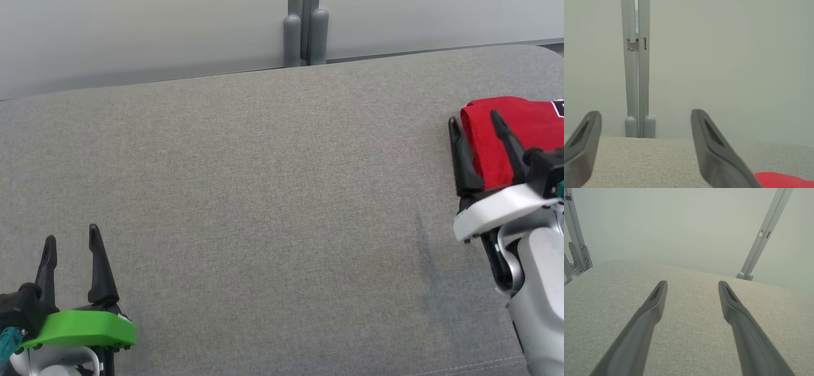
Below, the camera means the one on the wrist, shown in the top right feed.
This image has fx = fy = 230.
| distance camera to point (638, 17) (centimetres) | 49.9 |
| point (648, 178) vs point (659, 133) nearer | point (648, 178) |
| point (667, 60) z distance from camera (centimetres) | 54.8 |
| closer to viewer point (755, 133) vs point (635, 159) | point (635, 159) |
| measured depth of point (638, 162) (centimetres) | 36.8 |
